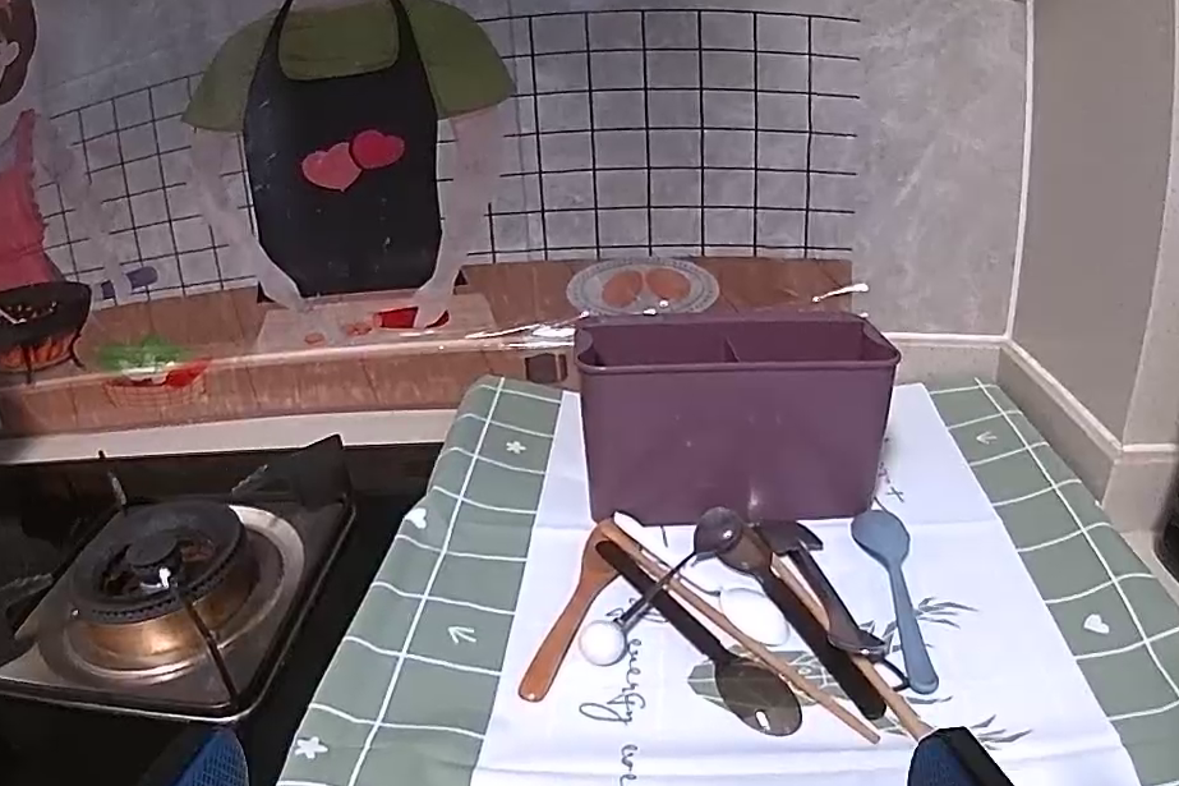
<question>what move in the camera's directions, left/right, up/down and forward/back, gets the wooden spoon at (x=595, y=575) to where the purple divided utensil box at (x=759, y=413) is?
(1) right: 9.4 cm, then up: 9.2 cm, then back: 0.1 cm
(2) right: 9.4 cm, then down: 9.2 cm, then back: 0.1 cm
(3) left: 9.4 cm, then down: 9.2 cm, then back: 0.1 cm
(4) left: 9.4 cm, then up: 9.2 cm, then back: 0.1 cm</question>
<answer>1</answer>
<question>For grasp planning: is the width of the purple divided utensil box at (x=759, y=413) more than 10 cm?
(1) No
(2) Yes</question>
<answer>2</answer>
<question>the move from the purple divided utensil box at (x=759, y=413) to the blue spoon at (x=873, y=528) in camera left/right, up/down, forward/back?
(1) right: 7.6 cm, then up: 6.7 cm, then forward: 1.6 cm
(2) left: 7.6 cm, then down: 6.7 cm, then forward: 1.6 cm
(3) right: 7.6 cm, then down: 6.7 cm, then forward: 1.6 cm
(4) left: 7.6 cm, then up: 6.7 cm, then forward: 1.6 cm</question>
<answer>3</answer>
